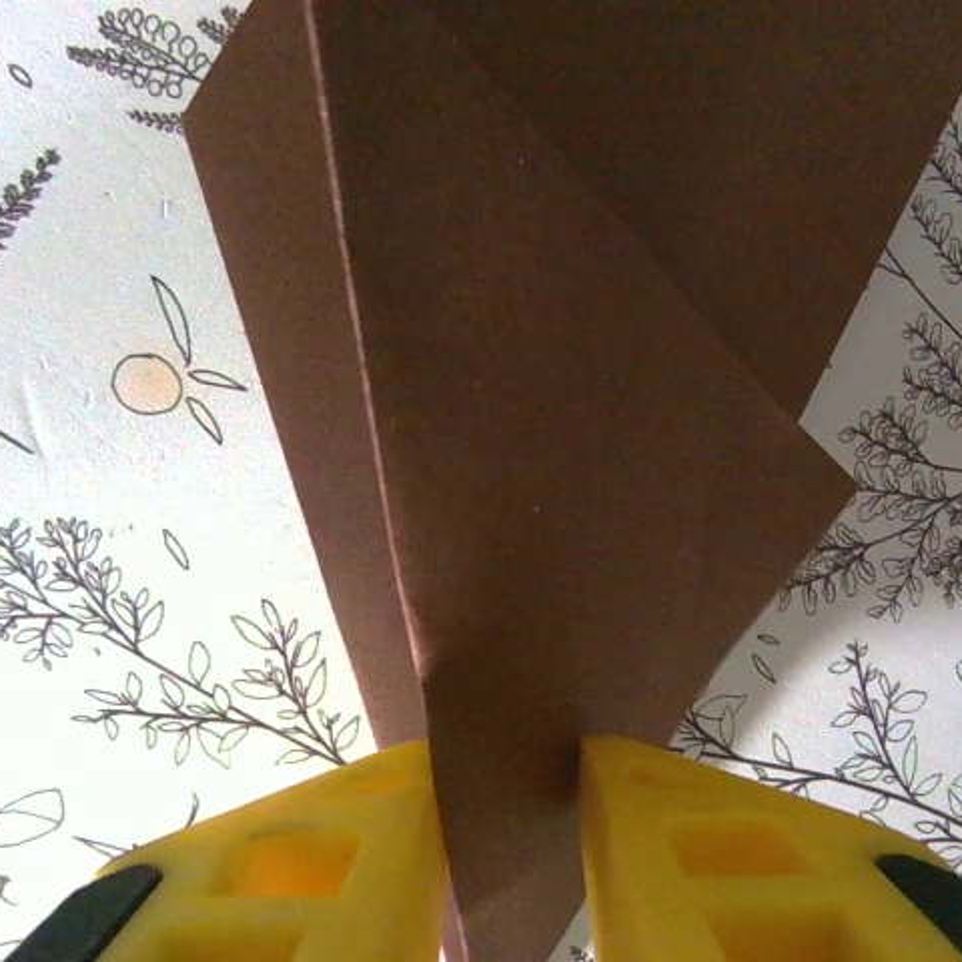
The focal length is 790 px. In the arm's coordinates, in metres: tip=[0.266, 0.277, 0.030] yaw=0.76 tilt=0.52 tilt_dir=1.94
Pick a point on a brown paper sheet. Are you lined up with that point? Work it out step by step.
Brown paper sheet: pixel (544, 471)
Where the gripper would land: (514, 775)
Gap right in the image ≈ 0.002 m
Gap up in the image ≈ 0.035 m
Image right, in the arm's axes = (cos(yaw), sin(yaw)) = (cos(0.76), sin(0.76)) = (0.725, 0.689)
Image up, in the arm's axes = (-sin(yaw), cos(yaw)) = (-0.689, 0.725)
Move = gap right × image right + gap up × image up = 0.002 × (0.725, 0.689) + 0.035 × (-0.689, 0.725) = (-0.023, 0.027) m
Target = tip + move = (0.266, 0.277) + (-0.023, 0.027) = (0.243, 0.304) m
Length of the move = √((-0.023)² + 0.027²) = 0.035 m
Lined up (within 0.02 m)? 0.035 ≥ 0.02, so no
